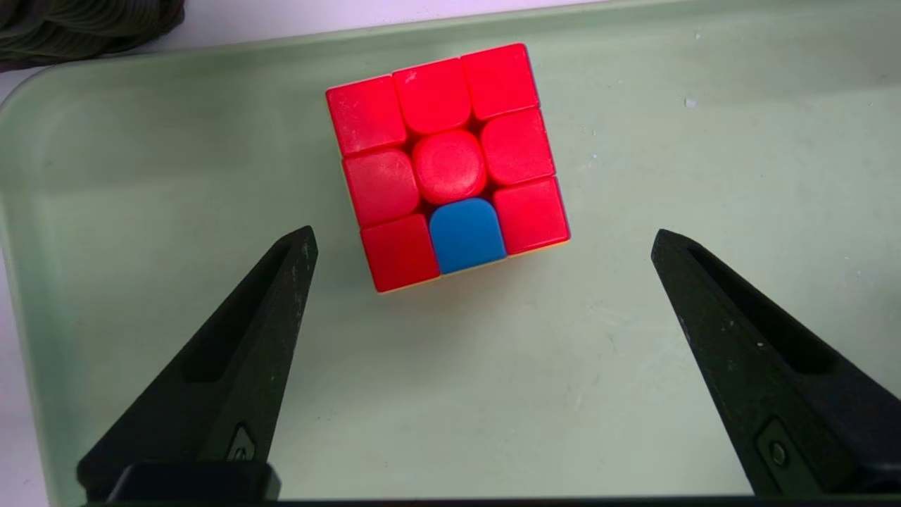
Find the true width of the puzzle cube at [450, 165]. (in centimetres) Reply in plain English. Somewhere near 5.5 cm.
